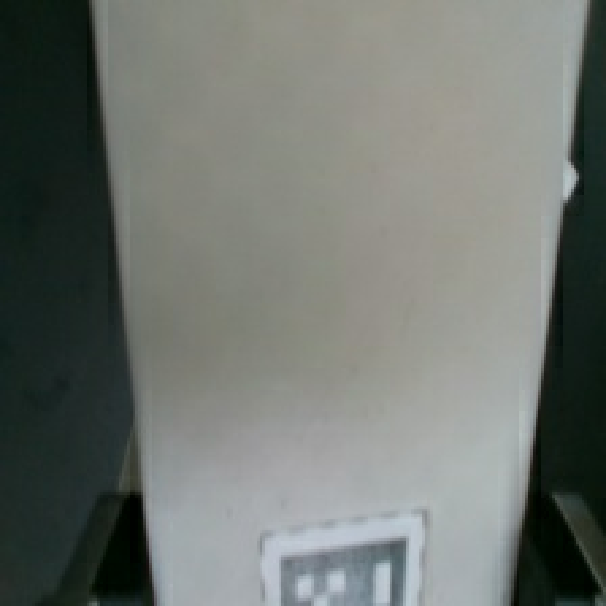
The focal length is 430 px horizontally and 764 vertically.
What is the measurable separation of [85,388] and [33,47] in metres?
0.095

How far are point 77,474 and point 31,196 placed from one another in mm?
88

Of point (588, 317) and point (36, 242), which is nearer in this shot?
point (36, 242)

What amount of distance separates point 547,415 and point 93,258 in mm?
309

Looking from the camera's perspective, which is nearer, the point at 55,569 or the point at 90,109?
the point at 90,109

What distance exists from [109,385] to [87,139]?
73 mm

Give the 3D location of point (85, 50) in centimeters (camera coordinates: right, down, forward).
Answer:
(-9.8, -6.2, 19.0)

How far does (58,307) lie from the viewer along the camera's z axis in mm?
210

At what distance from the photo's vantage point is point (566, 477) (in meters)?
0.339

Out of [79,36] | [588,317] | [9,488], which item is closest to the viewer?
[79,36]

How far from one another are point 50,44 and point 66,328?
7.6 centimetres

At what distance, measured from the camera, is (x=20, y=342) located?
0.209 metres

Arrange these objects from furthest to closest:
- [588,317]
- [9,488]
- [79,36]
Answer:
[588,317] → [9,488] → [79,36]

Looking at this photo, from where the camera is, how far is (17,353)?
210mm

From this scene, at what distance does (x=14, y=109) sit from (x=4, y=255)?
0.040m

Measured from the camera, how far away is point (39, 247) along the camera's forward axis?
202mm

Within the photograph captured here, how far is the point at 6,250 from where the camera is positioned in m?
0.199

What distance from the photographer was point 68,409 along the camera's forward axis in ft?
0.731

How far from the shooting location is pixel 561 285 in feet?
0.966

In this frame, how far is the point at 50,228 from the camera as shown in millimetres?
202

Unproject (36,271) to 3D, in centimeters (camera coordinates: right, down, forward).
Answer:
(-12.9, -0.7, 20.4)

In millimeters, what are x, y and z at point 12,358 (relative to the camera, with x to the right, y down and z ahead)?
(-145, 17, 210)

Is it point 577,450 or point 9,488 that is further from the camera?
point 577,450
